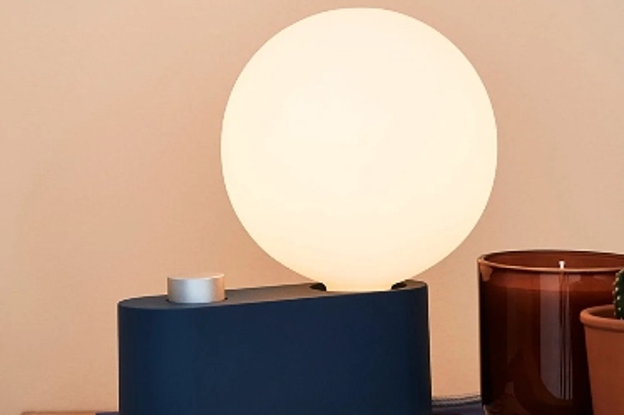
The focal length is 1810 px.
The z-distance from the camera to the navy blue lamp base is 0.983 m.
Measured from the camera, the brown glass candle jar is 0.972 m away.
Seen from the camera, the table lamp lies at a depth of 0.991 m.
